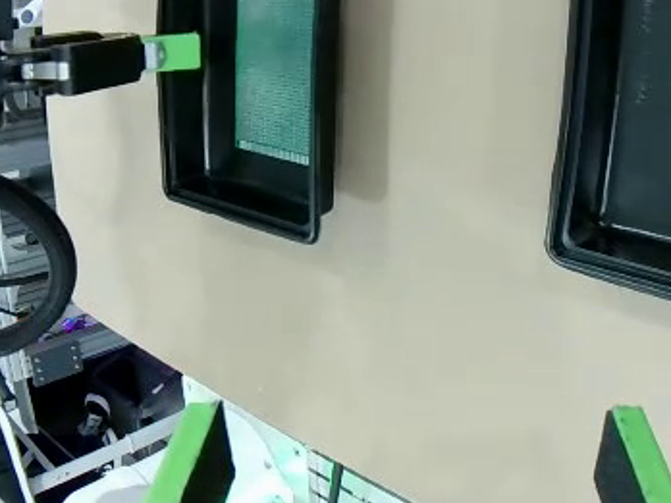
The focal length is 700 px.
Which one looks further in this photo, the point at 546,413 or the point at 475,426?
the point at 475,426

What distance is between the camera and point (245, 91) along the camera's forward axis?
17.26 inches

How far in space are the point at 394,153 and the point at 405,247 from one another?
5.2cm

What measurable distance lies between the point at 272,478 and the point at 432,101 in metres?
0.554

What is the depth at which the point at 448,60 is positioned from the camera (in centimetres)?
32.8

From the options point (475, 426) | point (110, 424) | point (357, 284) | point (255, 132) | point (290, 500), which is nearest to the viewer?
point (475, 426)

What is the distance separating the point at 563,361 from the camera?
321 mm

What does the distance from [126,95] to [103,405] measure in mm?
2111

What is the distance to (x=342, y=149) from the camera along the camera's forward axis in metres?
0.395

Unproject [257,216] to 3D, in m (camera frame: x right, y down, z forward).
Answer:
(-0.047, -0.021, 0.412)

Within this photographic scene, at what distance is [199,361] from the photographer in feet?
1.888

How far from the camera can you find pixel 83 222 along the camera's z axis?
0.684m

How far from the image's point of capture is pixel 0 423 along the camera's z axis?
1.637m

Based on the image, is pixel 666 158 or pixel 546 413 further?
pixel 546 413

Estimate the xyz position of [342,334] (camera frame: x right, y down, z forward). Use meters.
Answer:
(0.004, 0.052, 0.434)

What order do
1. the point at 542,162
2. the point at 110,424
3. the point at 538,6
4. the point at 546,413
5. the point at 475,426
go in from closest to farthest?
the point at 538,6, the point at 542,162, the point at 546,413, the point at 475,426, the point at 110,424

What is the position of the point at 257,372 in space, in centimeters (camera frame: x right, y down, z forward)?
(-6.0, 9.2, 51.5)

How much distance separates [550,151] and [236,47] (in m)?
0.229

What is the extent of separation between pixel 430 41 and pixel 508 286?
0.129 meters

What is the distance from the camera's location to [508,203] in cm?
32.4

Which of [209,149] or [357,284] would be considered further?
[209,149]

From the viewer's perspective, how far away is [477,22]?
0.311m

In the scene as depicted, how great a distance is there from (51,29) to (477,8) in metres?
0.517
